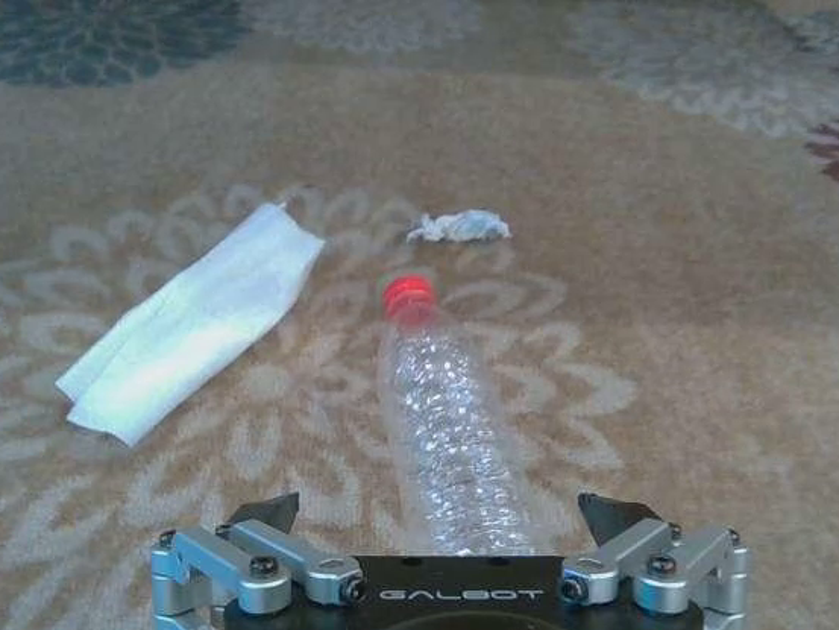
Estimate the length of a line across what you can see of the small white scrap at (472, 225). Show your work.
Actual size ≈ 7.5 cm
Edges: (412, 229), (506, 223)
Size in pixels = √((506 − 412)² + (229 − 223)²) = 94 px
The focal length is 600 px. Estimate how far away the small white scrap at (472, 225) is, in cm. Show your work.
Depth = focal length × actual size ÷ size in pixels = 600 × 7.5 ÷ 94 = 47.9 cm
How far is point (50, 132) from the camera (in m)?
0.545
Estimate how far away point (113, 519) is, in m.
0.304
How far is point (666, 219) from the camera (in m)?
0.514
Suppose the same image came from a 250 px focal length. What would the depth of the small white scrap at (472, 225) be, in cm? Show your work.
Depth = focal length × actual size ÷ size in pixels = 250 × 7.5 ÷ 94 = 19.9 cm
